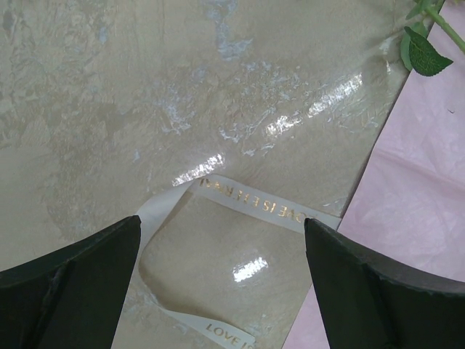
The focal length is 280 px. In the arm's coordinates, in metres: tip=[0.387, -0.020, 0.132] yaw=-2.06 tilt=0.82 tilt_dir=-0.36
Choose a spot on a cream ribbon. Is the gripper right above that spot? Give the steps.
Cream ribbon: pixel (264, 206)
Spot straight below the gripper: (243, 199)
Offset right in the image: about 0.019 m
Offset up in the image: about -0.007 m
Image right, in the arm's axes = (cos(yaw), sin(yaw)) = (cos(-2.06), sin(-2.06)) = (-0.470, -0.883)
Image up, in the arm's axes = (-sin(yaw), cos(yaw)) = (0.883, -0.470)
Move = offset right * image right + offset up * image up = 0.019 * (-0.470, -0.883) + (-0.007) * (0.883, -0.470) = (-0.015, -0.013) m
Goal = tip + move = (0.387, -0.020) + (-0.015, -0.013) = (0.372, -0.033) m
Length of the move = sqrt((-0.015)^2 + (-0.013)^2) = 0.01985 m
Lined up (within 0.02 m)? 0.01985 < 0.02, so yes
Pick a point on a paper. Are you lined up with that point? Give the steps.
Paper: pixel (404, 214)
Spot straight below the gripper: (243, 199)
Offset right in the image: about 0.144 m
Offset up in the image: about -0.012 m
Image right, in the arm's axes = (cos(yaw), sin(yaw)) = (cos(-2.06), sin(-2.06)) = (-0.470, -0.883)
Image up, in the arm's axes = (-sin(yaw), cos(yaw)) = (0.883, -0.470)
Move = offset right * image right + offset up * image up = 0.144 * (-0.470, -0.883) + (-0.012) * (0.883, -0.470) = (-0.078, -0.122) m
Goal = tip + move = (0.387, -0.020) + (-0.078, -0.122) = (0.309, -0.142) m
Length of the move = sqrt((-0.078)^2 + (-0.122)^2) = 0.145 m
Lined up (within 0.02 m)? 0.145 >= 0.02, so no
